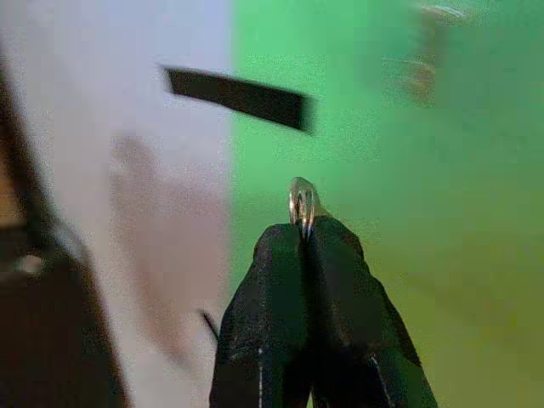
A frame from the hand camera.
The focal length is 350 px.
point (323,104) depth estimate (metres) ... 0.161
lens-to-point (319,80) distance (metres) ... 0.159
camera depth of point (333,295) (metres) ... 0.064
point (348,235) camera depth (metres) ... 0.087
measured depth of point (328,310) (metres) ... 0.063
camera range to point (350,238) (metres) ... 0.086
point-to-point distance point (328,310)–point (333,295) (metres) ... 0.003
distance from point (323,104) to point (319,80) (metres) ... 0.011
